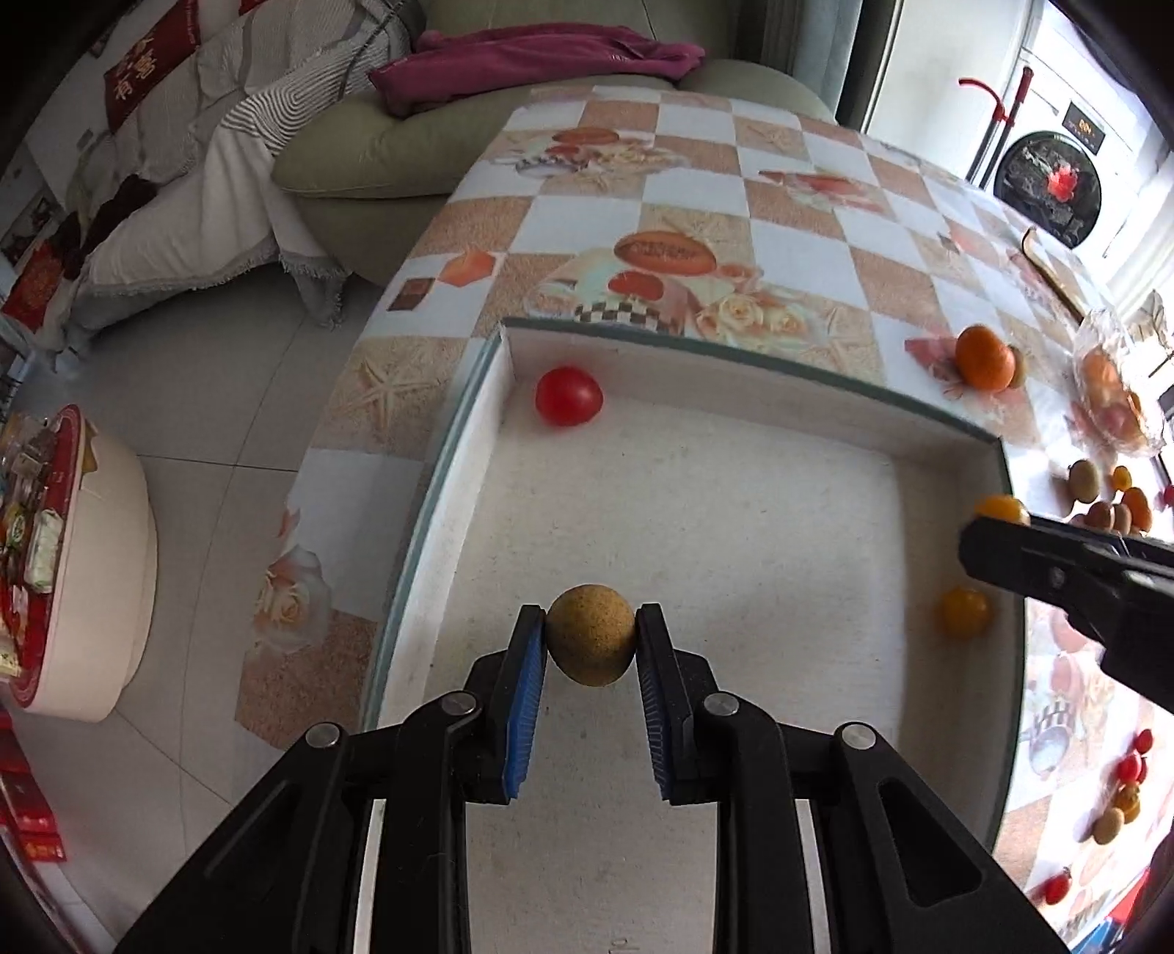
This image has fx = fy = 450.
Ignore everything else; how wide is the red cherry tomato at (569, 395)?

2.4 cm

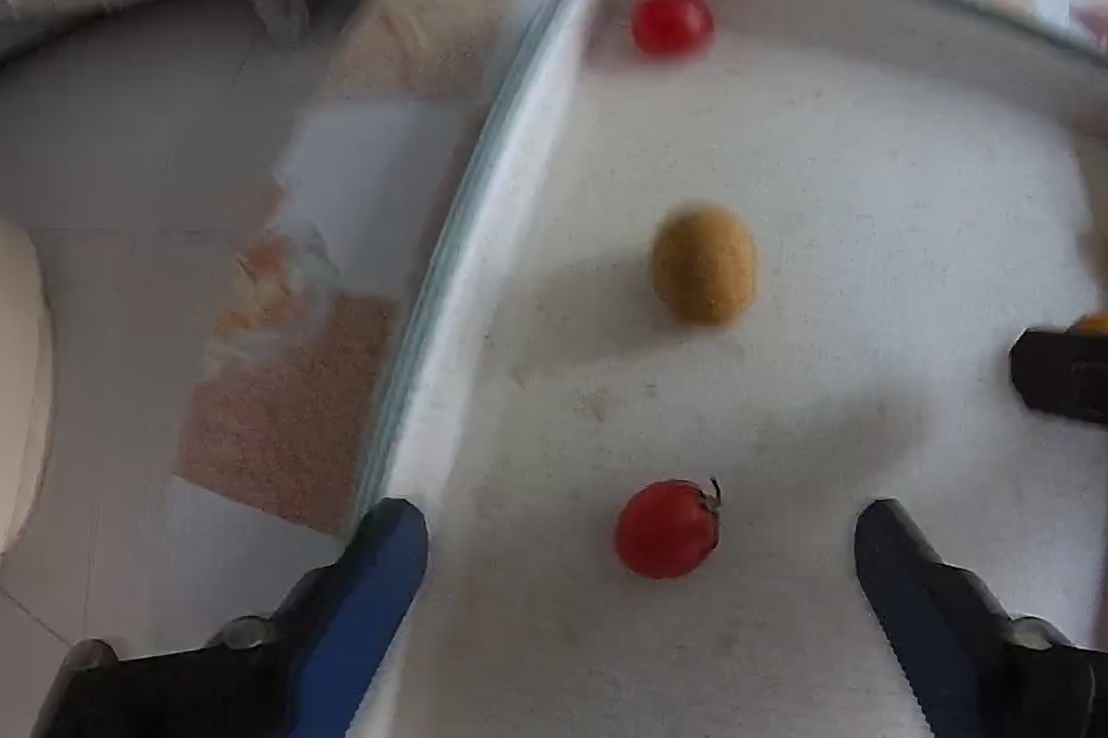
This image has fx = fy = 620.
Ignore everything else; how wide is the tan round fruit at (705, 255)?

2.2 cm

